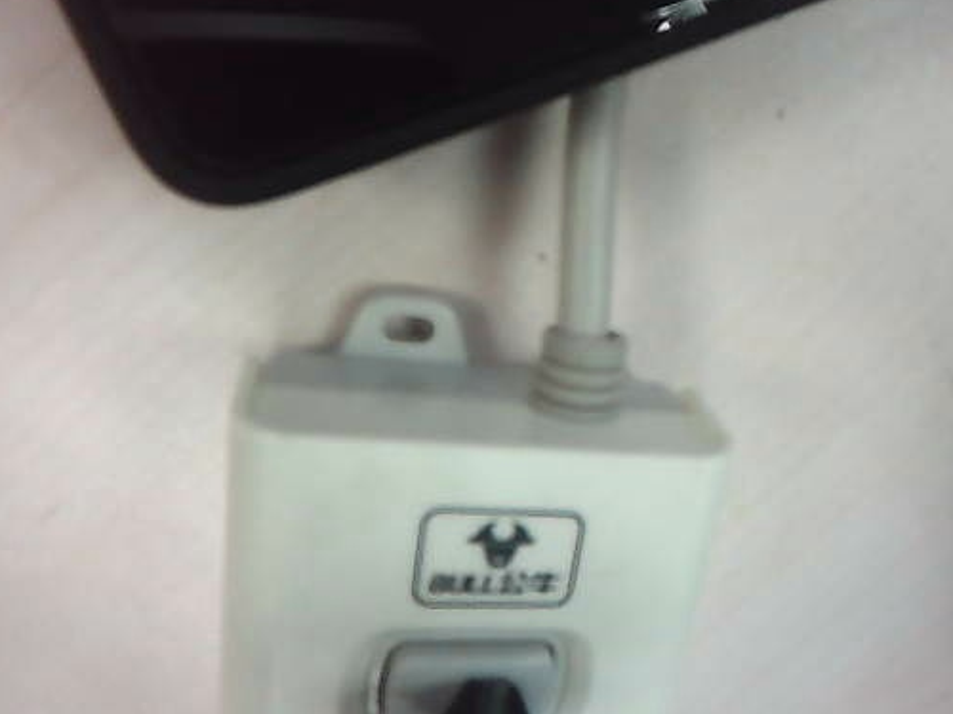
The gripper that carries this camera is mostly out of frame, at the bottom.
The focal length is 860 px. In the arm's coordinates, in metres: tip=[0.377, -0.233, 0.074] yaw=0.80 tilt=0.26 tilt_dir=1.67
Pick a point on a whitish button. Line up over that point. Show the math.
Whitish button: pixel (422, 680)
Spot straight below the gripper: (485, 658)
Error right in the image ≈ -0.006 m
Error up in the image ≈ -0.002 m
Image right, in the arm's axes = (cos(yaw), sin(yaw)) = (cos(0.80), sin(0.80)) = (0.697, 0.717)
Image up, in the arm's axes = (-sin(yaw), cos(yaw)) = (-0.717, 0.697)
Move = error right × image right + error up × image up = -0.006 × (0.697, 0.717) + (-0.002) × (-0.717, 0.697) = (-0.003, -0.006) m
Goal = tip + move = (0.377, -0.233) + (-0.003, -0.006) = (0.374, -0.239) m
Length of the move = √((-0.003)² + (-0.006)²) = 0.007 m
Already lined up (within 0.02 m)? 0.007 < 0.02, so yes
